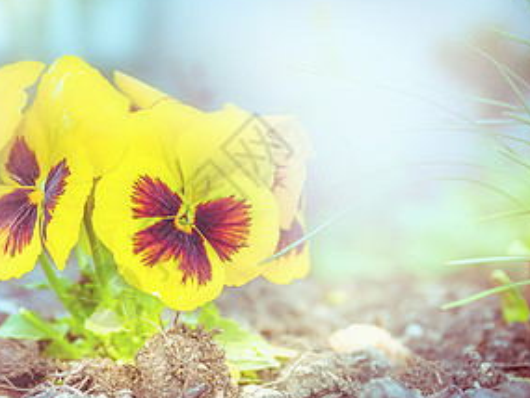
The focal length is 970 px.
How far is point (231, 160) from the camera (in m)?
0.29
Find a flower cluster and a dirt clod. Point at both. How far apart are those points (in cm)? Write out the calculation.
Flower cluster: pixel (105, 179), depth ≈ 28.8 cm
Dirt clod: pixel (183, 369), depth ≈ 29.7 cm
Gap across the image ≈ 6.2 cm
Depth gap = 29.7 − 28.8 = 0.9 cm
Distance = √(gap across the image² + depth gap²) = √(6.2² + 0.9²) = 6.3 cm
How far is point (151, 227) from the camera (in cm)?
29.2
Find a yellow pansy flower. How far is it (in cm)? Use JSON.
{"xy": [32, 194], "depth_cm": 30.2}
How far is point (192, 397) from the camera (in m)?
0.29
